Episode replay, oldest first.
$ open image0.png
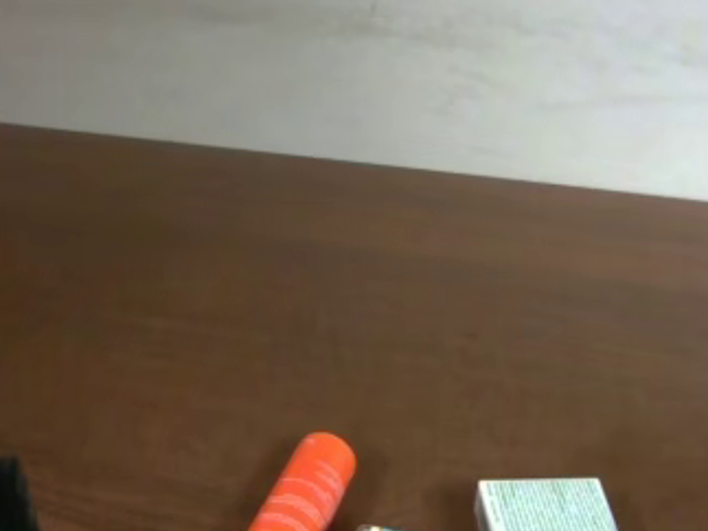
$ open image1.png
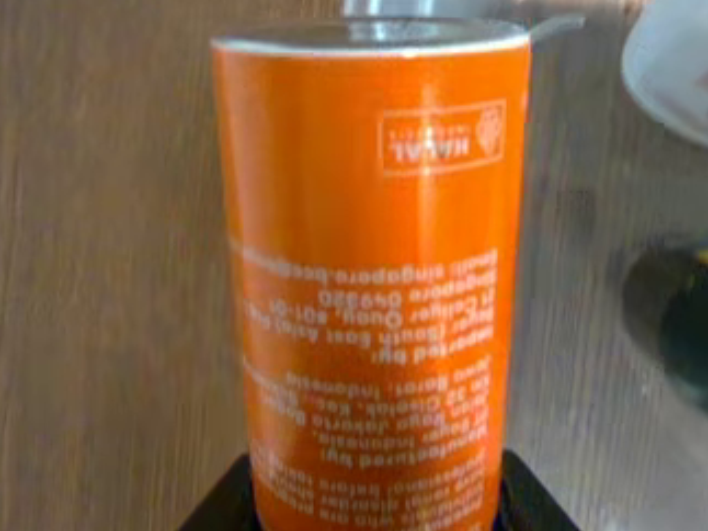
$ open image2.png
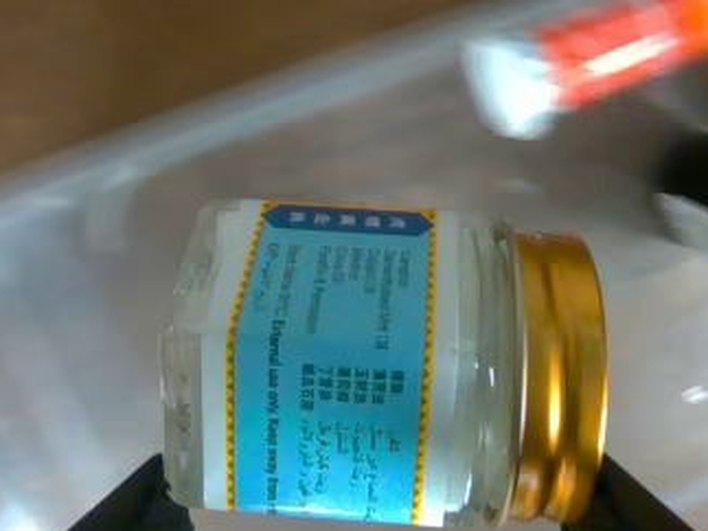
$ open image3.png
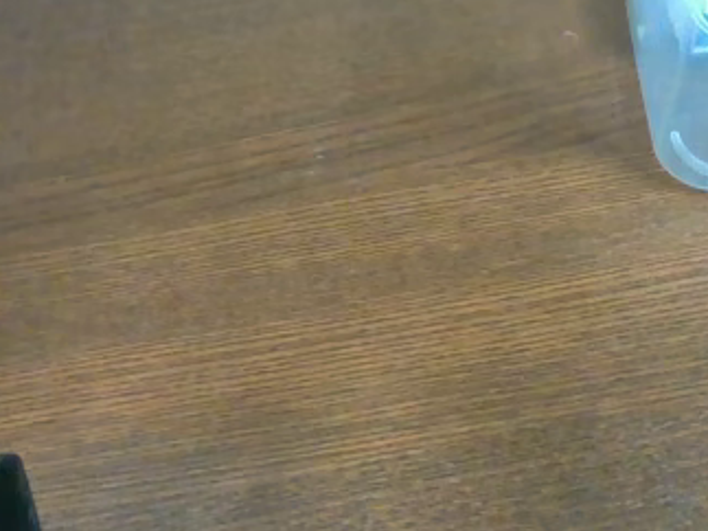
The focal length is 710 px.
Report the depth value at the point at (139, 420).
Looks like 0.220 meters.

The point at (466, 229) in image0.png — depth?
0.541 meters from the camera.

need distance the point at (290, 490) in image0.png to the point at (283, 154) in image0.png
approx 0.426 meters

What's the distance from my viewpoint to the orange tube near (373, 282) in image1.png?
It's 0.064 meters away.

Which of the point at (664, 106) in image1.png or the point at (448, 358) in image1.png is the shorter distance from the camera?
The point at (448, 358) in image1.png is nearer.

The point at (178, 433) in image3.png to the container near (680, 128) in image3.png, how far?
Estimated: 0.202 meters.

